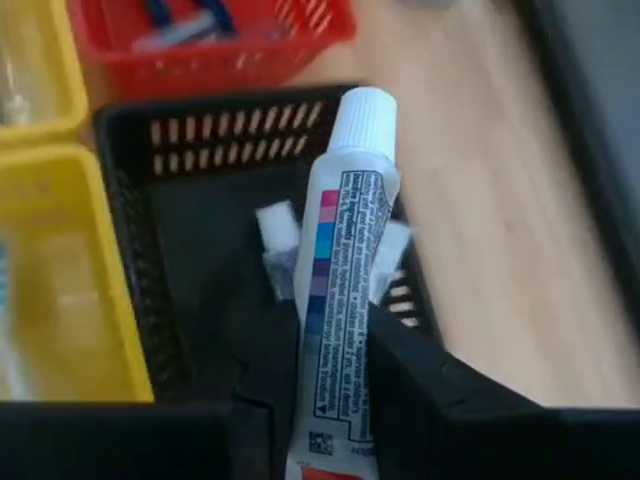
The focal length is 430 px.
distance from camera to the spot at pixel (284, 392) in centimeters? around 7.2 cm
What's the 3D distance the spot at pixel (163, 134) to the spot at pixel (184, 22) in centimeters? around 7.4 cm
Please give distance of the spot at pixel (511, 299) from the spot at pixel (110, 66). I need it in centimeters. around 23.9 cm
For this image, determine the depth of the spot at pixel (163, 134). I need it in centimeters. around 16.7 cm
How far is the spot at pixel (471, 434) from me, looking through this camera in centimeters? around 5.4 cm
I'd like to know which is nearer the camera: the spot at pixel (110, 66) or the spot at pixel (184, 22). the spot at pixel (110, 66)
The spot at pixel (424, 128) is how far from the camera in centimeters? around 26.5 cm
